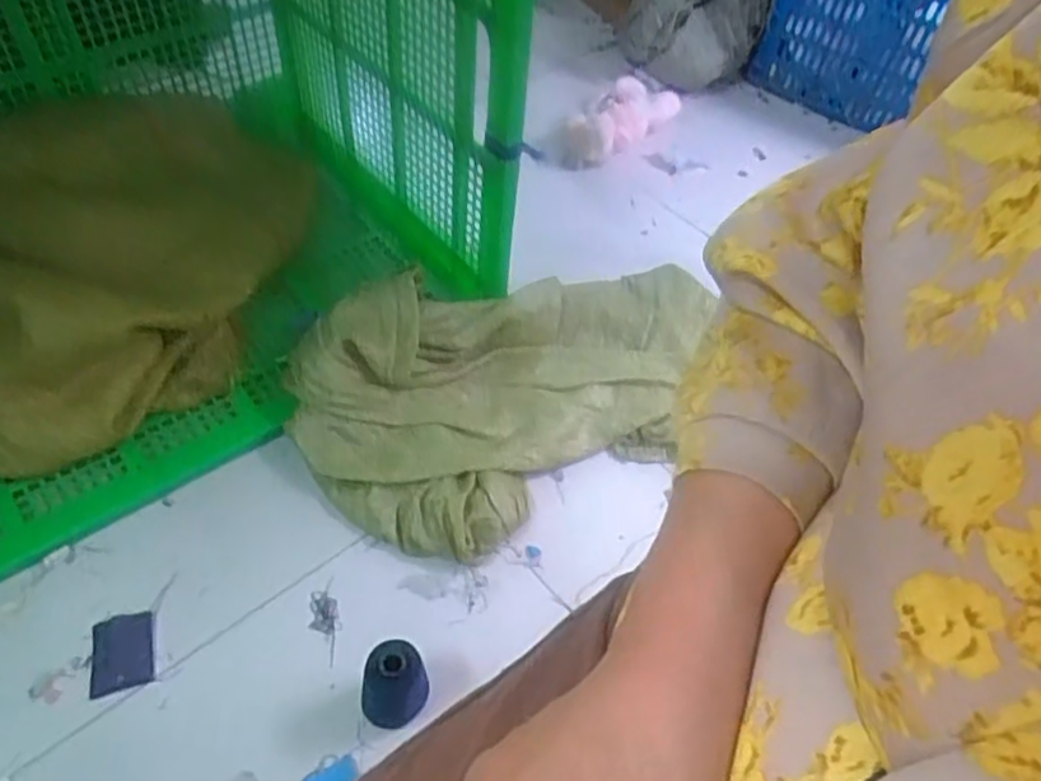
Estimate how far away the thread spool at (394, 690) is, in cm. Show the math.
Endpoints: (394, 639), (394, 729)
Actual span ≈ 8.8 cm
Span in the image = 729 - 639 = 90 px
Focal length ≈ 790 px
Distance = focal length * actual span / span in the image = 790 * 8.8 / 90 = 77.2 cm
